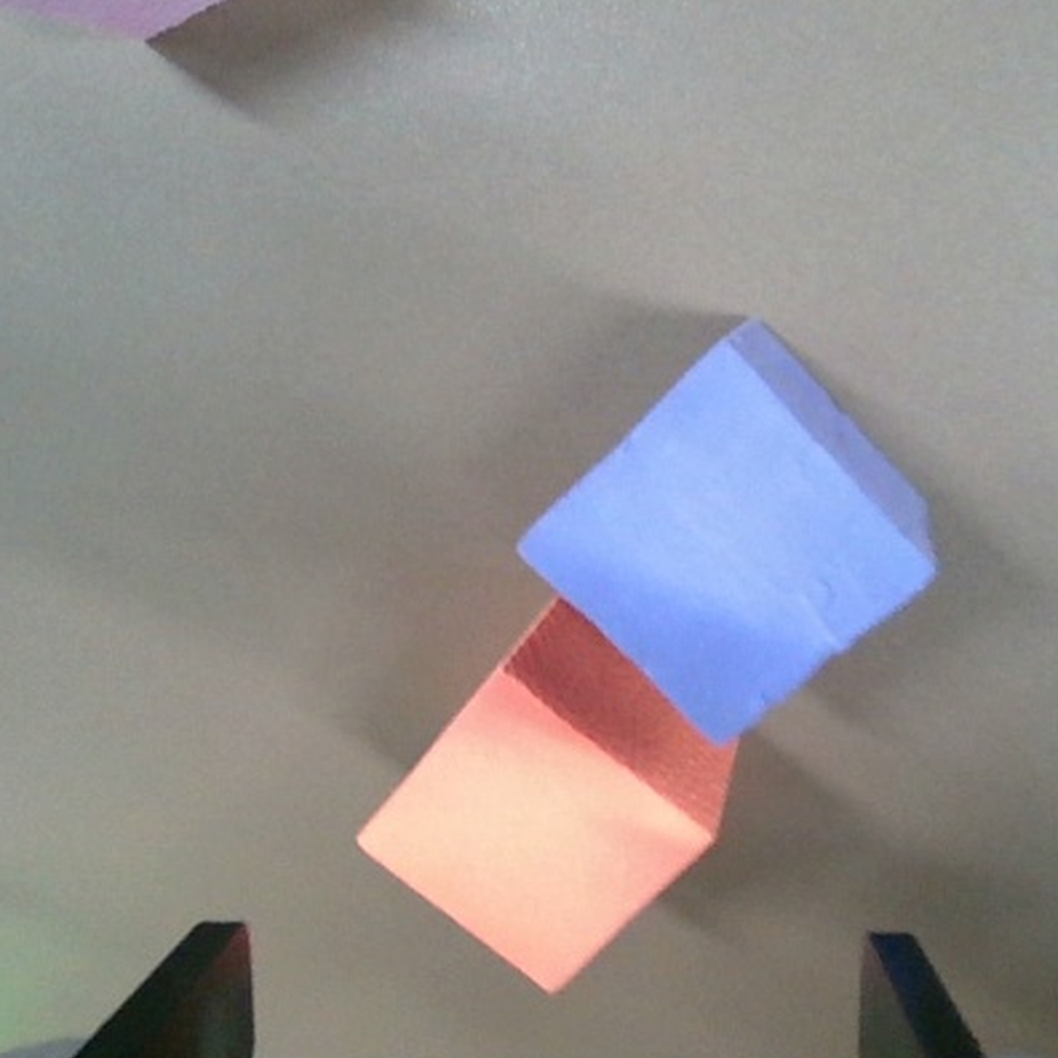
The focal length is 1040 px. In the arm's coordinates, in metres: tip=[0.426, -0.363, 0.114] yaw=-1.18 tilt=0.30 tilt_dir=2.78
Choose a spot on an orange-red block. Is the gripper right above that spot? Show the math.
Orange-red block: at (570, 794)
Spot straight below the gripper: (634, 796)
Gap right in the picture ~ -0.014 m
Gap up in the picture ~ -0.001 m
Picture right, in the arm's axes = (cos(yaw), sin(yaw)) = (cos(-1.18), sin(-1.18)) = (0.381, -0.925)
Picture up, in the arm's axes = (-sin(yaw), cos(yaw)) = (0.925, 0.381)
Move = gap right * picture right + gap up * picture up = -0.014 * (0.381, -0.925) + (-0.001) * (0.925, 0.381) = (-0.006, 0.013) m
Target = tip + move = (0.426, -0.363) + (-0.006, 0.013) = (0.420, -0.350) m
Length of the move = sqrt((-0.006)**2 + 0.013**2) = 0.014 m
Lined up (within 0.02 m)? 0.014 < 0.02, so yes
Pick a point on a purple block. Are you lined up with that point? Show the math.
Purple block: at (749, 535)
Spot straight below the gripper: (634, 796)
Gap right in the picture ~ 0.023 m
Gap up in the picture ~ 0.060 m
Picture right, in the arm's axes = (cos(yaw), sin(yaw)) = (cos(-1.18), sin(-1.18)) = (0.381, -0.925)
Picture up, in the arm's axes = (-sin(yaw), cos(yaw)) = (0.925, 0.381)
Move = gap right * picture right + gap up * picture up = 0.023 * (0.381, -0.925) + 0.060 * (0.925, 0.381) = (0.064, 0.002) m
Target = tip + move = (0.426, -0.363) + (0.064, 0.002) = (0.490, -0.361) m
Length of the move = sqrt(0.064**2 + 0.002**2) = 0.064 m
Lined up (within 0.02 m)? 0.064 >= 0.02, so no
